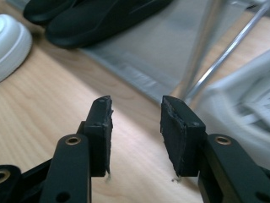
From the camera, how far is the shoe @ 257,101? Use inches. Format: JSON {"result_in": 7.2}
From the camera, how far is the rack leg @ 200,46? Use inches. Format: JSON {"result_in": 5.3}
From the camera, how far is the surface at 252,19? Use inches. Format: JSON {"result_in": 12.0}
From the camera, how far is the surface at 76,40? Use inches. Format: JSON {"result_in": 10.7}
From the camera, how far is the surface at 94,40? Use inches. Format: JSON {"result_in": 11.0}
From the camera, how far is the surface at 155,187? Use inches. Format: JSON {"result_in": 7.6}
